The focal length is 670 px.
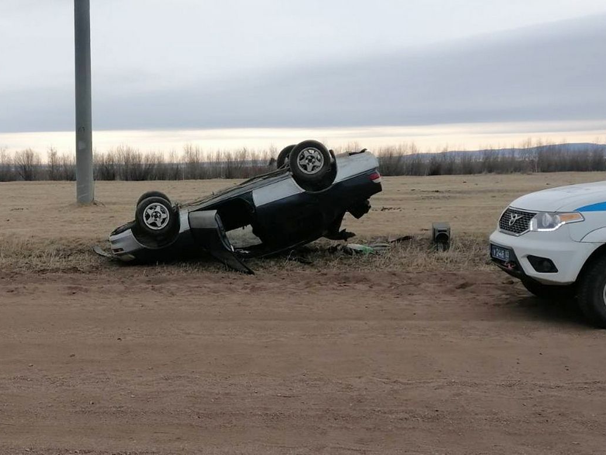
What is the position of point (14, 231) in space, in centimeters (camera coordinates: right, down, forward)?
(-569, 9, 1338)

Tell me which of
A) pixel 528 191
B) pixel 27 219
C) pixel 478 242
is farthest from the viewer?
pixel 528 191

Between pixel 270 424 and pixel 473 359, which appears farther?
pixel 473 359

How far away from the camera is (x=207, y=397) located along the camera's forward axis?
15.6ft

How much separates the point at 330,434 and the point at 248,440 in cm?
51

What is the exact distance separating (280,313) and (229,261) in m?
2.59

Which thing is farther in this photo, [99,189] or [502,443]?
[99,189]

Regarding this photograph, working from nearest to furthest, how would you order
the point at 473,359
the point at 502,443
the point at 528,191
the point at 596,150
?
the point at 502,443
the point at 473,359
the point at 528,191
the point at 596,150

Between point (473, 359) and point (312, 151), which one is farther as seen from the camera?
point (312, 151)

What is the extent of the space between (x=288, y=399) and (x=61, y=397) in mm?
1633

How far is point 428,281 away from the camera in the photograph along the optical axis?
8.94 meters

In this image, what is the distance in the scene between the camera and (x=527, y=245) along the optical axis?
21.3 feet

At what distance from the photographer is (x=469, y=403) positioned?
15.0 feet

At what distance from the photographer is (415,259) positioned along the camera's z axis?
34.0 ft

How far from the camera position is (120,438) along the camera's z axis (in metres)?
4.13

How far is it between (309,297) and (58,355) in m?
3.13

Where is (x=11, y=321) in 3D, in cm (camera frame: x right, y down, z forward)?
(-302, 98, 701)

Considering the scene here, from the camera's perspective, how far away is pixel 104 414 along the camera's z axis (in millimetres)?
4489

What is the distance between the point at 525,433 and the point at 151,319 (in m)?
4.22

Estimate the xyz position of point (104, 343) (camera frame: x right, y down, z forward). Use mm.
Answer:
(-1816, 1056, 6165)

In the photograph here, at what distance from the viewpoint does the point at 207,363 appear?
5.52 meters

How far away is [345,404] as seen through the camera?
15.1 feet

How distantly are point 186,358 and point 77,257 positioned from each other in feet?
19.6
